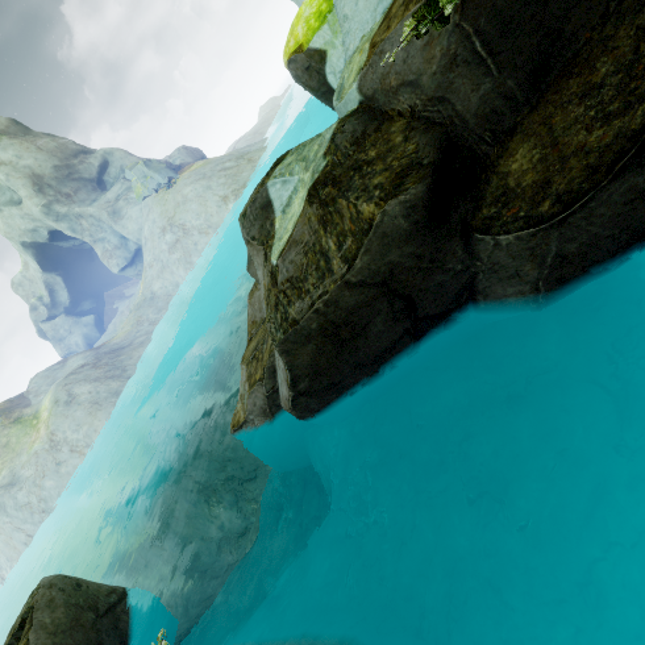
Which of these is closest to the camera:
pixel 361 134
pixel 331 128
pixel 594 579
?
pixel 594 579

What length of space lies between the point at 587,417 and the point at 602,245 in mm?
1300

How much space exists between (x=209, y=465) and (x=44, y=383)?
26606 millimetres

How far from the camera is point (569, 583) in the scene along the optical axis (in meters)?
2.55

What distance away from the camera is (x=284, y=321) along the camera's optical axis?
473 cm

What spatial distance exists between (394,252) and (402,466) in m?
2.30

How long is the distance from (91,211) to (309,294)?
202 feet

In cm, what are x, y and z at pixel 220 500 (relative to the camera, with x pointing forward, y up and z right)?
(2457, -1055, -592)

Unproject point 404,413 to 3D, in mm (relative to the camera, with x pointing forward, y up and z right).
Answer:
(4904, -1103, 995)

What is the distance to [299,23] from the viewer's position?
7862mm

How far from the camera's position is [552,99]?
133 inches

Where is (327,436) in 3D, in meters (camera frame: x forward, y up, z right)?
(6.11, -1.69, 0.09)

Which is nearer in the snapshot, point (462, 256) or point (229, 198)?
point (462, 256)

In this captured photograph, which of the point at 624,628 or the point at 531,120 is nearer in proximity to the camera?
the point at 624,628

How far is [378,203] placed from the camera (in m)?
3.82

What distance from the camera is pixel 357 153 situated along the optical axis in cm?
464

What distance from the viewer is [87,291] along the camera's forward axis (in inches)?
2835

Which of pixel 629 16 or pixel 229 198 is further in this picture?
pixel 229 198

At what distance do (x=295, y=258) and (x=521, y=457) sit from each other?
3.07 metres

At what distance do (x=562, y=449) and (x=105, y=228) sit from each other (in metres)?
64.8

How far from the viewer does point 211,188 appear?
4769 centimetres

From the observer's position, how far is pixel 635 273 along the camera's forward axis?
11.2ft

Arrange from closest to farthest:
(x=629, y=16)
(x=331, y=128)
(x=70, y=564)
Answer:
1. (x=629, y=16)
2. (x=331, y=128)
3. (x=70, y=564)
